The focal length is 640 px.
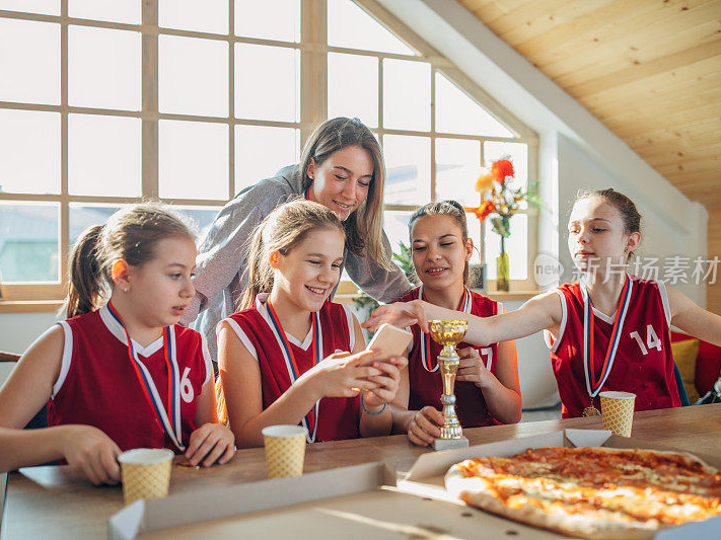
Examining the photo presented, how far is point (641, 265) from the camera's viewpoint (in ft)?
16.0

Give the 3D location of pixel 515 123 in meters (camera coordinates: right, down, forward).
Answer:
(1.18, -1.12, 4.88)

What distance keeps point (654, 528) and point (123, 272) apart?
3.86 feet

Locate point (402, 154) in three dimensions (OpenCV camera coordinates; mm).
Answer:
(298, -829, 4590)

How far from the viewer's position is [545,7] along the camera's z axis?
3.95 m

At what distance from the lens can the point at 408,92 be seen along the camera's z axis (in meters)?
4.59

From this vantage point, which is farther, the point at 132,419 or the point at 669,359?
the point at 669,359

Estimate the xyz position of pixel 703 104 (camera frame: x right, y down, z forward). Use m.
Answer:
(2.08, -1.00, 3.90)

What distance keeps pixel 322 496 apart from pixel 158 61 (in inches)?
137

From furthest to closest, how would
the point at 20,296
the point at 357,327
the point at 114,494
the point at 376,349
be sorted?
1. the point at 20,296
2. the point at 357,327
3. the point at 376,349
4. the point at 114,494

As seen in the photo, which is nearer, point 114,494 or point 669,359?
point 114,494

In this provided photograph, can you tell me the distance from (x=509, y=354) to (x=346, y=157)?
0.82m

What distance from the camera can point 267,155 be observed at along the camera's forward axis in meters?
4.19

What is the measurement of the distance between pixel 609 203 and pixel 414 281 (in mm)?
1250

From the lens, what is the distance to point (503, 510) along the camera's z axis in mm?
1019

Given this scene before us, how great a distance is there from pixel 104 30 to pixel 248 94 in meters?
0.92

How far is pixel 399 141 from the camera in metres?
4.57

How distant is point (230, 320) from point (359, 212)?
717 millimetres

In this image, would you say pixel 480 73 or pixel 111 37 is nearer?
pixel 111 37

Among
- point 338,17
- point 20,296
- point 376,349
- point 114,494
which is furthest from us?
point 338,17

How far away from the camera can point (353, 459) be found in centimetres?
130

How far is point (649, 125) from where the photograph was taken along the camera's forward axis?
4.34 metres

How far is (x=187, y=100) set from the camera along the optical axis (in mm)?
3991
